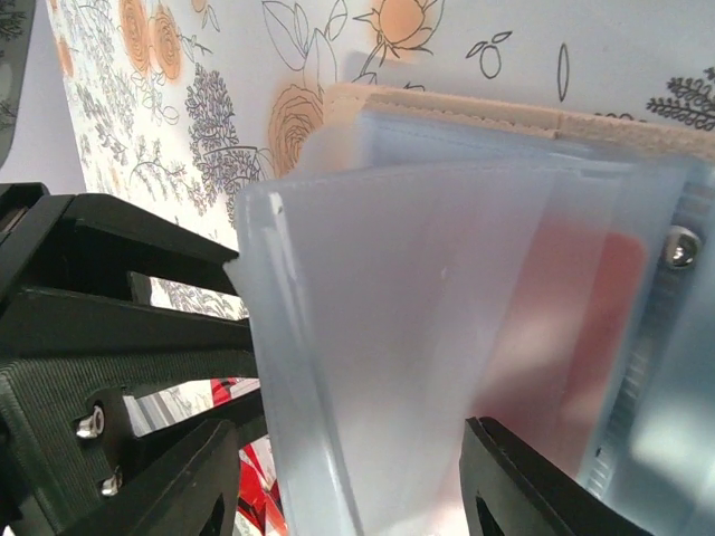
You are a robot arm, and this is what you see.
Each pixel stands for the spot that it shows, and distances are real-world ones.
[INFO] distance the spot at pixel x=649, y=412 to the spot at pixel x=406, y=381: 41 mm
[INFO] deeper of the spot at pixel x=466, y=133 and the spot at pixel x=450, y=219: the spot at pixel x=466, y=133
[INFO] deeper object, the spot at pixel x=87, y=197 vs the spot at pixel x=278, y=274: the spot at pixel x=87, y=197
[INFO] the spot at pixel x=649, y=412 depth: 80 mm
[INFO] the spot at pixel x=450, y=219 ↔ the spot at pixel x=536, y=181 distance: 15 mm
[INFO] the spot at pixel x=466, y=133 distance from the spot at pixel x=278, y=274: 51 mm
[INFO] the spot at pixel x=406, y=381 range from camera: 82 mm
